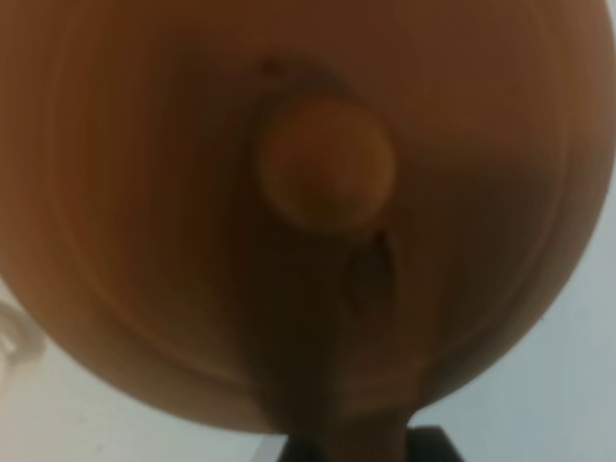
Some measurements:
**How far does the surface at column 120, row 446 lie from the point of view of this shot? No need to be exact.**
I'd estimate 394 millimeters.

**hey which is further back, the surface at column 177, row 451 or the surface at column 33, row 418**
The surface at column 177, row 451, by depth.

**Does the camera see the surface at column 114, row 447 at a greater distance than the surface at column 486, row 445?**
Nope

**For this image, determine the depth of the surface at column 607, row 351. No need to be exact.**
I'd say 501 millimeters.

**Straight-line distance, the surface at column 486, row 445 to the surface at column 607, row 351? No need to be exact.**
It's about 102 millimeters.

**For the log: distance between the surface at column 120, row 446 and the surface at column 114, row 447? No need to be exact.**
Straight line: 5 millimeters.

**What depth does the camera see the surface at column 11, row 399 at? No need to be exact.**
Depth: 303 millimeters.

